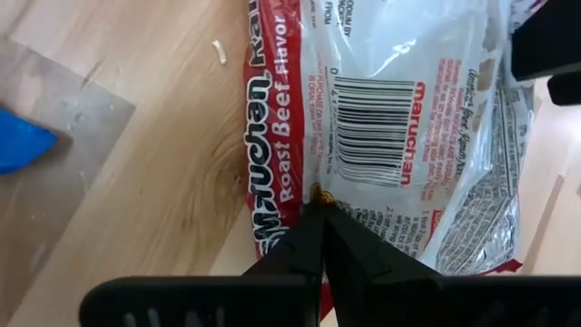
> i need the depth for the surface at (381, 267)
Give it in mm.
The surface at (381, 267) sits about 61mm away.
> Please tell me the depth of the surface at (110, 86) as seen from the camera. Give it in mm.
The depth is 83mm.
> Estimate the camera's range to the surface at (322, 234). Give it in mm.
The depth is 80mm.
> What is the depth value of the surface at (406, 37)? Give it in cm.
The camera is 9.4cm from the surface at (406, 37).
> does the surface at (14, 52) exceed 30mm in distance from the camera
yep
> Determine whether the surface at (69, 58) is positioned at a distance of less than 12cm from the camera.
yep
